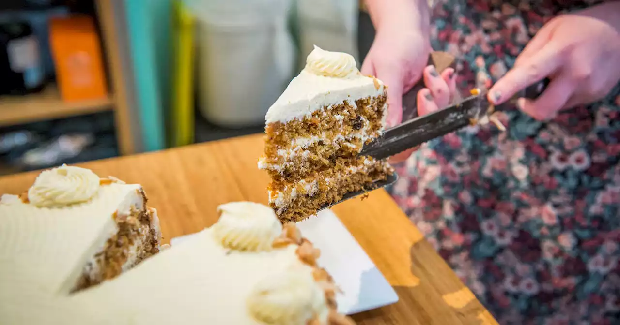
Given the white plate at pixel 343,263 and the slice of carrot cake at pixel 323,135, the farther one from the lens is the white plate.
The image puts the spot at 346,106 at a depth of 47.6 centimetres.
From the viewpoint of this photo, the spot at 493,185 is 65.1 centimetres away.
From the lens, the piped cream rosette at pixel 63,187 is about 43.3 centimetres away.
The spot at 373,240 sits 59.3 centimetres from the camera.
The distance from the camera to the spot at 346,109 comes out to 47.7 centimetres.
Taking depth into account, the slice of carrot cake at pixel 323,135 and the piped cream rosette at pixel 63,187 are 18.0 centimetres apart.
